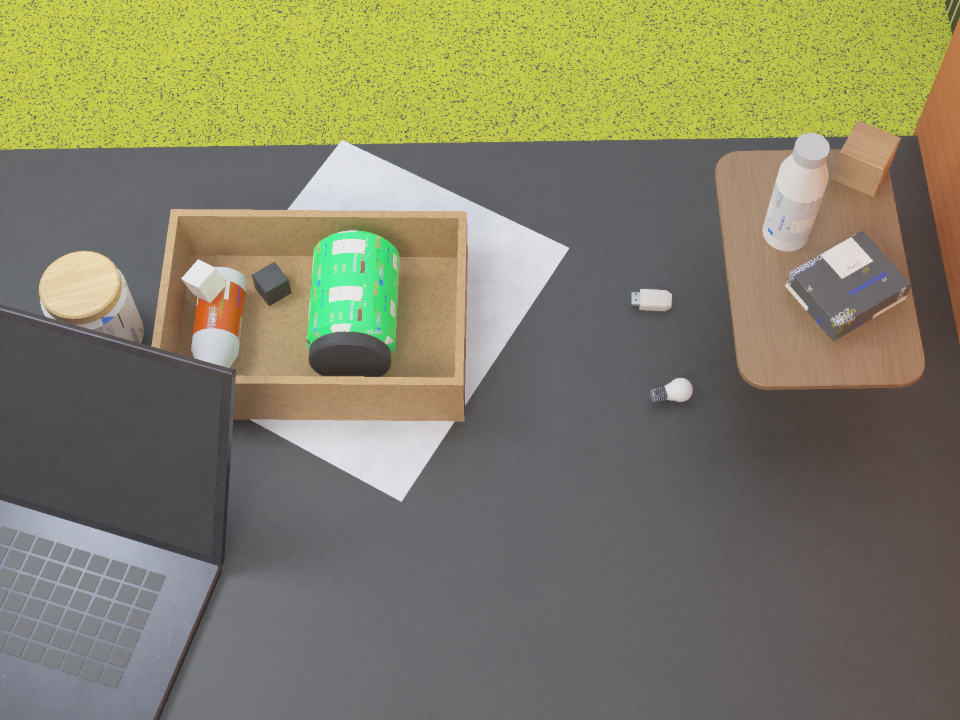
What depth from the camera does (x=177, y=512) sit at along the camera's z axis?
52.92 inches

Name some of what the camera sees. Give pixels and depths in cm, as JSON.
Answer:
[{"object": "jar", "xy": [90, 295], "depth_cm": 140.2}, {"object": "block", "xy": [271, 284], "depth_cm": 149.4}]

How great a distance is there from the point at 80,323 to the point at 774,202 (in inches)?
26.11

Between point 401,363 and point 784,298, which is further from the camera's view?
point 401,363

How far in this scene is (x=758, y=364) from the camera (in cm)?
133.1

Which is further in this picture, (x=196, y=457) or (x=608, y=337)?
(x=608, y=337)

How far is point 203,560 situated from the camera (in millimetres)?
1366

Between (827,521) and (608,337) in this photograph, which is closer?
(827,521)

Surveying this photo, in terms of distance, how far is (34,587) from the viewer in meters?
1.355

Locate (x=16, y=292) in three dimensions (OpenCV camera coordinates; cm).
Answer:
(-48.3, -7.0, 152.7)

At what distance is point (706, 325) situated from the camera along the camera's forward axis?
1.503 meters

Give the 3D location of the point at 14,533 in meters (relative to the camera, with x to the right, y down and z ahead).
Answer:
(-0.438, 0.163, 1.381)

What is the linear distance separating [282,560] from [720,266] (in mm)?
547

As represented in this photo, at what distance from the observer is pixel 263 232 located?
1.506m

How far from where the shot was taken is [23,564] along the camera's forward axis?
4.483 feet

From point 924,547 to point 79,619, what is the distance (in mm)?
788

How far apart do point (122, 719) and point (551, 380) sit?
20.44 inches

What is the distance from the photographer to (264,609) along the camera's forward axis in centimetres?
135.6
